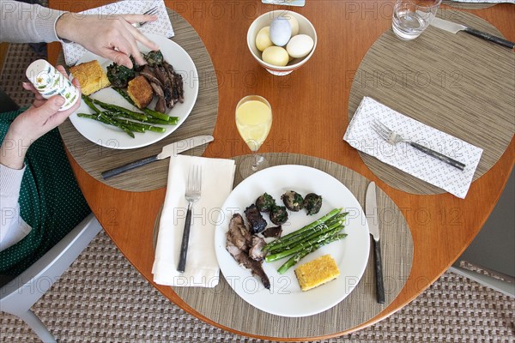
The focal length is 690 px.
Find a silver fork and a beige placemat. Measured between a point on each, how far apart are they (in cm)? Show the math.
Silver fork: at (190, 200), depth: about 125.2 cm
Beige placemat: at (342, 312), depth: about 118.3 cm
Gap across the image: about 32.8 cm
Depth gap = 125.2 - 118.3 = 6.9 cm
Straight-line distance = sqrt(gap across the image^2 + depth gap^2) = sqrt(32.8^2 + 6.9^2) = 33.5 cm
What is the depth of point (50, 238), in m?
1.398
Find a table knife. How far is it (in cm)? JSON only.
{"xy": [376, 238], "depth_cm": 121.2}
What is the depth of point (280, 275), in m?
1.203
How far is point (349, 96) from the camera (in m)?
1.330
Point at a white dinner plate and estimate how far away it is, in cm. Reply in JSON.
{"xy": [287, 282], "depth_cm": 119.7}
